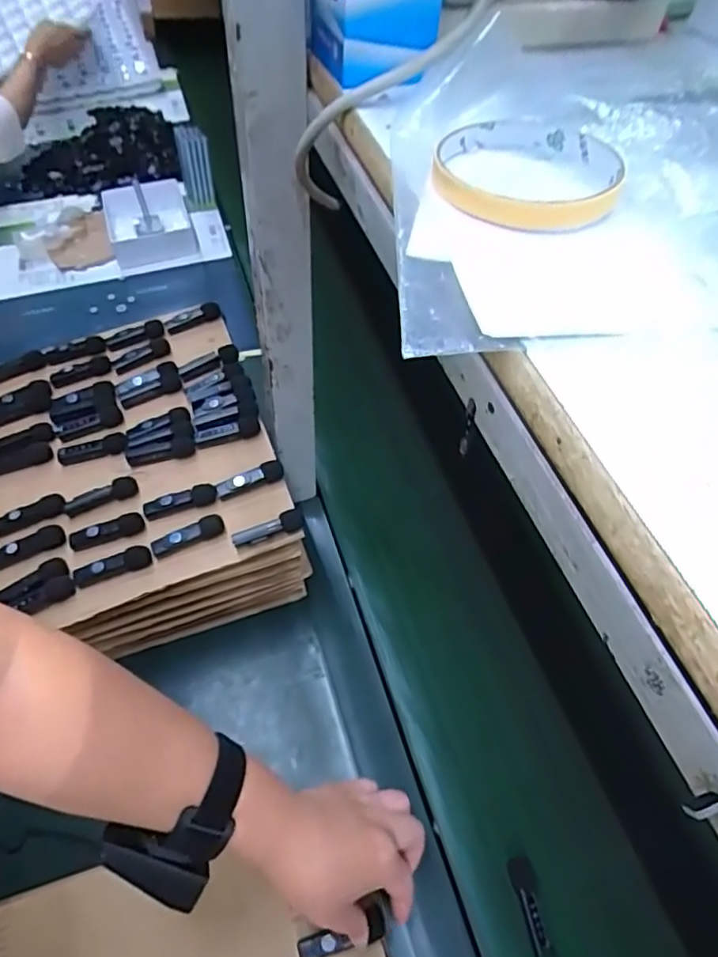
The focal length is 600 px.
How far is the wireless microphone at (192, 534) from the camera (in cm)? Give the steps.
Edges: (151, 549), (224, 522)
Actual size across the line of sight ≈ 6.9 cm
Size in pixels = √((224 − 151)² + (549 − 522)²) = 78 px
Depth = focal length × actual size ÷ size in pixels = 600 × 6.9 ÷ 78 = 53.1 cm
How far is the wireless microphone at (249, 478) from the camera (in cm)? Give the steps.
Edges: (216, 492), (283, 468)
Actual size across the line of sight ≈ 6.6 cm
Size in pixels = √((283 − 216)² + (492 − 468)²) = 71 px
Depth = focal length × actual size ÷ size in pixels = 600 × 6.6 ÷ 71 = 55.8 cm
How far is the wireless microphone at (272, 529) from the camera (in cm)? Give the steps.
Edges: (235, 546), (303, 516)
Actual size across the line of sight ≈ 6.7 cm
Size in pixels = √((303 − 235)² + (546 − 516)²) = 74 px
Depth = focal length × actual size ÷ size in pixels = 600 × 6.7 ÷ 74 = 54.3 cm
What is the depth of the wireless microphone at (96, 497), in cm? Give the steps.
Edges: (64, 509), (137, 484)
Actual size across the line of sight ≈ 7.3 cm
Size in pixels = √((137 − 64)² + (509 − 484)²) = 77 px
Depth = focal length × actual size ÷ size in pixels = 600 × 7.3 ÷ 77 = 56.9 cm
